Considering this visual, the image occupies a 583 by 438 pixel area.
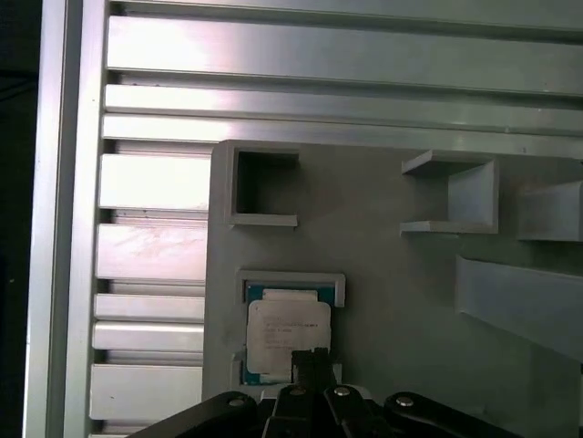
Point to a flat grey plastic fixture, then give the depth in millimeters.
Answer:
(401, 284), 204 millimeters

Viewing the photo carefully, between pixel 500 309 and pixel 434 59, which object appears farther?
pixel 434 59

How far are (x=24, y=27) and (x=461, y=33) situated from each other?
1.27m

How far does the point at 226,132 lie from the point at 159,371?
0.466 feet

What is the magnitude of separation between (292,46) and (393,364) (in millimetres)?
192

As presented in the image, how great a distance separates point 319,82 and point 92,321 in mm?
190

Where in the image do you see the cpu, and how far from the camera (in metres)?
(285, 329), 0.187 metres

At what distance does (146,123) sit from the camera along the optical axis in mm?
208

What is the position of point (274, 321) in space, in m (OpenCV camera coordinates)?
(-0.008, 0.051, 0.187)

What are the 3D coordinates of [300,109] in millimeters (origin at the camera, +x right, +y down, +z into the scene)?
(6, -66, 211)

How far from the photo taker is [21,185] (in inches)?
40.13

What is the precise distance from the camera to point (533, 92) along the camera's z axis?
0.709 ft

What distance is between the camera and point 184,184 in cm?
20.8

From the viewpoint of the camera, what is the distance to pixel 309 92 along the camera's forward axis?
21.2 cm

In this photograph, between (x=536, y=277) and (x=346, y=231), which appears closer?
(x=536, y=277)

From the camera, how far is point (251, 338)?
0.19 metres

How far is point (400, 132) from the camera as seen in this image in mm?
213

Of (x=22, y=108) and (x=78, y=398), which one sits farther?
(x=22, y=108)

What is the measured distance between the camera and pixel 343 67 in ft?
0.69
